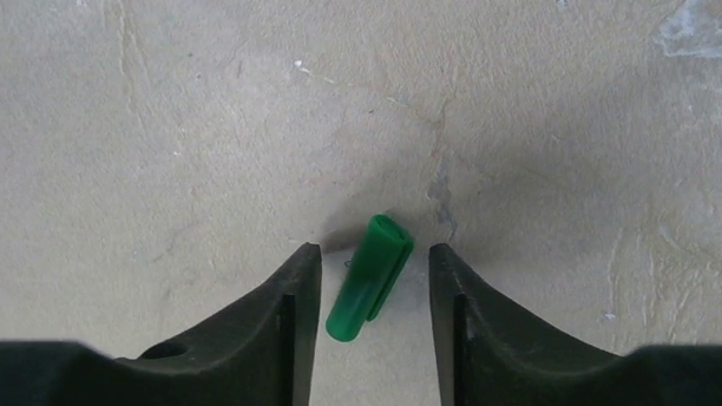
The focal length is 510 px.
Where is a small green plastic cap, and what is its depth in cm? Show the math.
Location: (382, 254)
Endpoints: (347, 271), (390, 291)
Apparent span = √((390 − 347)² + (291 − 271)²) = 47 px
Real span ≈ 1.4 cm
Depth = focal length × real span ÷ apparent span = 510 × 1.4 ÷ 47 = 15.2 cm
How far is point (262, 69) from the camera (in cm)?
13.6
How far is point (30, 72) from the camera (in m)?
0.145
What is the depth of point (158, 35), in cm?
13.6
